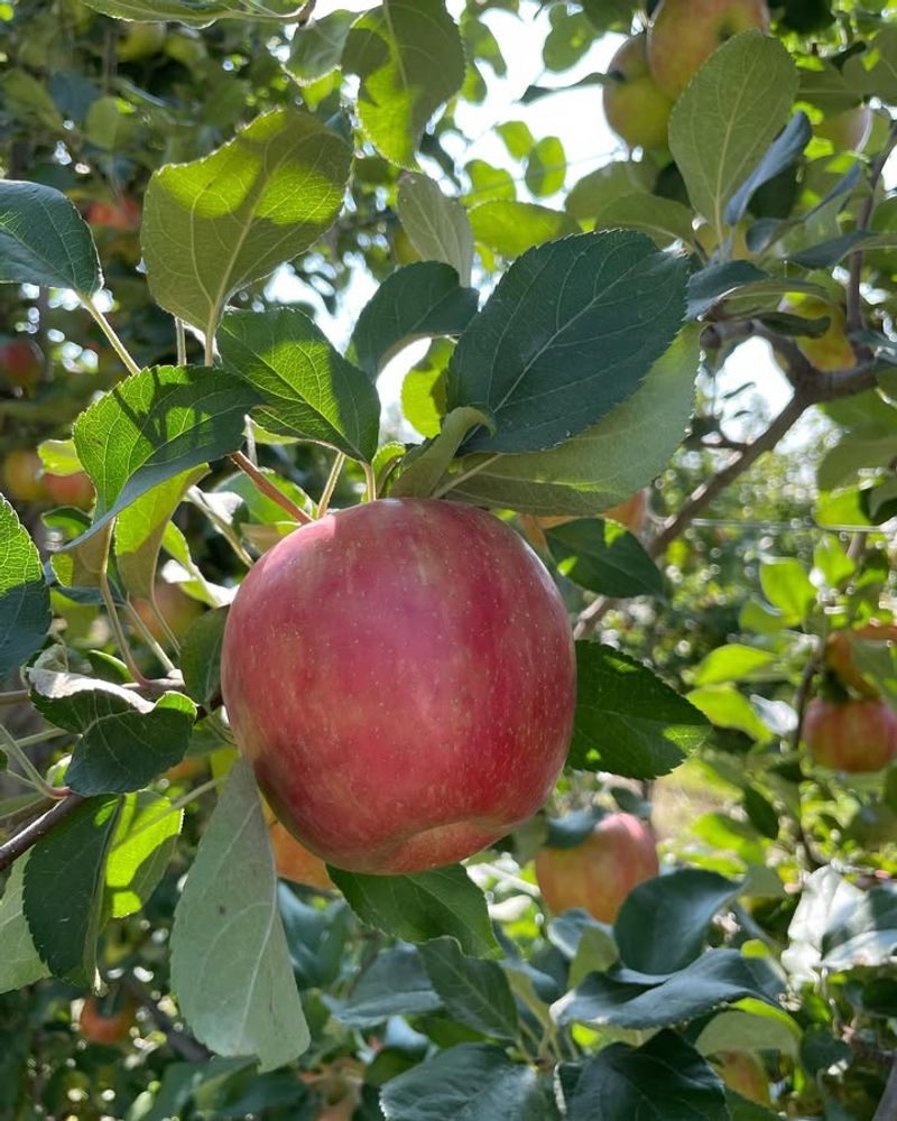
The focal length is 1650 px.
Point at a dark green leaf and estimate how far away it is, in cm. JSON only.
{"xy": [566, 334], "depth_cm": 37.1}
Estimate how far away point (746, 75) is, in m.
0.472
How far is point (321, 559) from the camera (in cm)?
36.8
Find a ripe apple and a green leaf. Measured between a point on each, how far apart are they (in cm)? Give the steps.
Ripe apple: at (399, 684), depth ≈ 35.7 cm
Green leaf: at (237, 938), depth ≈ 35.2 cm
Gap in the image plane ≈ 6.4 cm
Depth gap = 35.7 - 35.2 = 0.5 cm
Total distance = √(gap in the image plane² + depth gap²) = √(6.4² + 0.5²) = 6.4 cm
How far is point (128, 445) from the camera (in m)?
0.360
